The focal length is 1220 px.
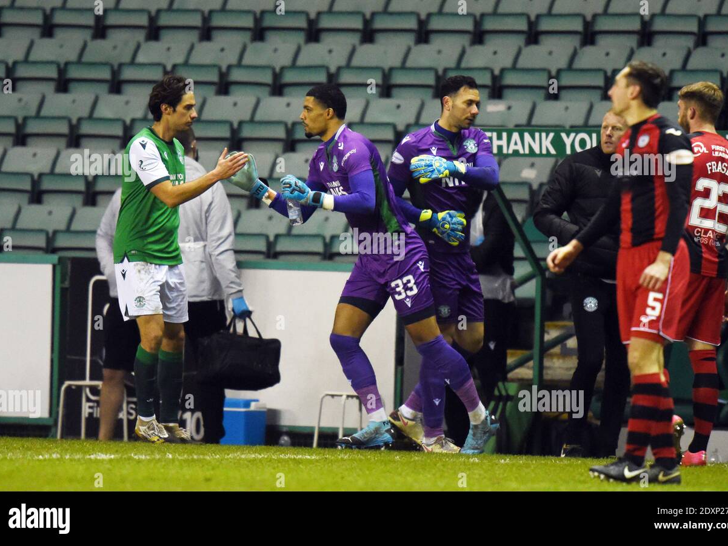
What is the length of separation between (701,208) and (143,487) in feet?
11.3

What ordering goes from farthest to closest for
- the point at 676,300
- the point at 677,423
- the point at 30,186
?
the point at 30,186 > the point at 677,423 > the point at 676,300

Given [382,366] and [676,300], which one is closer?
[676,300]

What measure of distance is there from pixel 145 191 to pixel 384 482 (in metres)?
2.86

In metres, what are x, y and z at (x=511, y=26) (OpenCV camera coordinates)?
(1.63, -2.71, 13.43)

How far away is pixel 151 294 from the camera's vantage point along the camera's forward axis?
7157 mm

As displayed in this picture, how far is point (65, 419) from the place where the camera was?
9.01 meters

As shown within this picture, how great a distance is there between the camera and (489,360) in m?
8.40

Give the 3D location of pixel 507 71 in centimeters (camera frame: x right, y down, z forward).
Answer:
(149, -209, 1263)

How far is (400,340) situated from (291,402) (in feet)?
3.09

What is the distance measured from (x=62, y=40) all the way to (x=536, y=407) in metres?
8.73

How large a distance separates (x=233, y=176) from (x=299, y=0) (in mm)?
8453

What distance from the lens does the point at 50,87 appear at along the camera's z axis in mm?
13860

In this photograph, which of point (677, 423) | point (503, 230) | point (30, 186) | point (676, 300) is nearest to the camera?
point (676, 300)

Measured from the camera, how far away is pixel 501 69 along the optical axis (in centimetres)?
1266

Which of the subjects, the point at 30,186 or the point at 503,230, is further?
the point at 30,186

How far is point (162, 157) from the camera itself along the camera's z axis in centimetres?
723

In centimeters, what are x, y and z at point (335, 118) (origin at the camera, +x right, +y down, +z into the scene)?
(-16, -89, 704)

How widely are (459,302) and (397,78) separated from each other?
6.04 m

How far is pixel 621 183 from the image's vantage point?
5.41 m

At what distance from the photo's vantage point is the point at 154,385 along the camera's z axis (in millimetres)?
7411

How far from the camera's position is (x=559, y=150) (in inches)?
308

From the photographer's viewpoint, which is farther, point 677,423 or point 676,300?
point 677,423
